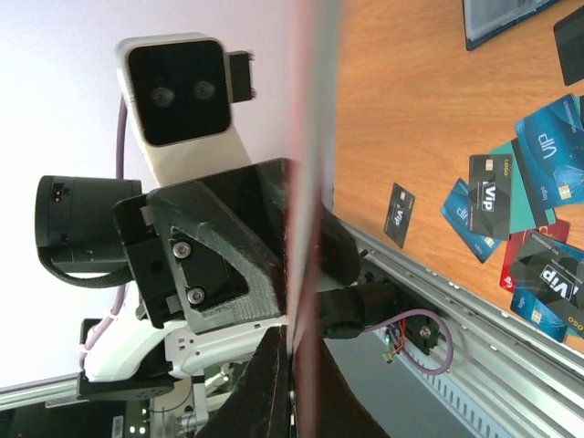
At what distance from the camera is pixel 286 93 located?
725 mm

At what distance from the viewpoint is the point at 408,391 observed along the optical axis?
0.54 meters

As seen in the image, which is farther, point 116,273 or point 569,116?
point 569,116

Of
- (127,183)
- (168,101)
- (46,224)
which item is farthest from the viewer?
(127,183)

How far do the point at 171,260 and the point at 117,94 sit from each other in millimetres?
591

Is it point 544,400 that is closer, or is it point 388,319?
point 544,400

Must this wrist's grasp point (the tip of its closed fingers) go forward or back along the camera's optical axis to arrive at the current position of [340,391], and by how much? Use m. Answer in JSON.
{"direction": "back", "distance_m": 0.036}

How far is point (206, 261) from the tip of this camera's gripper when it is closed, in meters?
0.07

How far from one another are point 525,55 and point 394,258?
12.61 inches

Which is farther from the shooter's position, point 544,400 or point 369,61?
point 369,61

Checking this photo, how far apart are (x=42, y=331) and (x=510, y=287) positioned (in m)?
0.79

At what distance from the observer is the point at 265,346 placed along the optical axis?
0.256ft

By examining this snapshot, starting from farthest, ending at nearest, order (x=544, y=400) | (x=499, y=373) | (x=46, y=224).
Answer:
1. (x=499, y=373)
2. (x=544, y=400)
3. (x=46, y=224)

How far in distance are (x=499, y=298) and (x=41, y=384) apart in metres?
0.82

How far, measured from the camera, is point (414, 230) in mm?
494

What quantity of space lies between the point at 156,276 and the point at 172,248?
3.0 cm

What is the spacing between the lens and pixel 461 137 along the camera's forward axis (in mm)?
400

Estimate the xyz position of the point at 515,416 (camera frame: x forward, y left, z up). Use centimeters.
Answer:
(35.7, -22.7, -20.2)

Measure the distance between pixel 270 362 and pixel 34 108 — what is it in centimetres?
70.5

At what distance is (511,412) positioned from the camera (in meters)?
0.36

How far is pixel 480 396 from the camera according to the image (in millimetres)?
398

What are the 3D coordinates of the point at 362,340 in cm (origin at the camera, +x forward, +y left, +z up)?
(66.3, -13.6, -23.0)

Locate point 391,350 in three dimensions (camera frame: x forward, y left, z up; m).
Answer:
(0.510, -0.146, -0.192)

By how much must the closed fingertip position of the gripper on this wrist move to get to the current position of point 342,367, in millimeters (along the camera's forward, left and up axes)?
(669, -113, -289)

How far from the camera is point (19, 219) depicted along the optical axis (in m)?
0.63

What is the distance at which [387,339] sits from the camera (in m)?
0.54

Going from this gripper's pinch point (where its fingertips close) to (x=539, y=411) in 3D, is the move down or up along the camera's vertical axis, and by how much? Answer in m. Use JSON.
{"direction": "down", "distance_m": 0.152}
